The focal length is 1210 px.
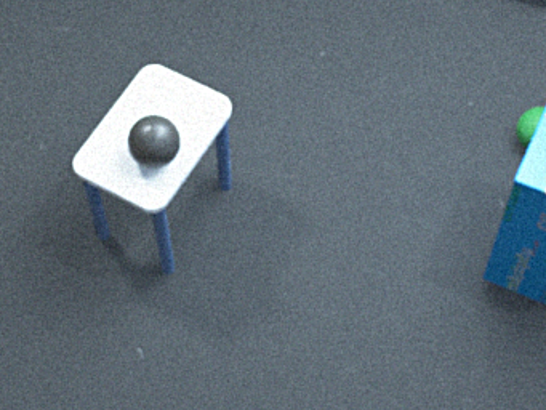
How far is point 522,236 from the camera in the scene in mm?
944

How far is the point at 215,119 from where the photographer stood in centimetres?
96.1

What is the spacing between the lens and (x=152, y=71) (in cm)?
98.5

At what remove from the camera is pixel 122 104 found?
0.969 meters

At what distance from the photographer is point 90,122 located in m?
1.107

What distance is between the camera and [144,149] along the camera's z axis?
0.906m

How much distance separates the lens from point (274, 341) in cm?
99.9

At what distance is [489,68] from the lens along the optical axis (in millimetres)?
1135
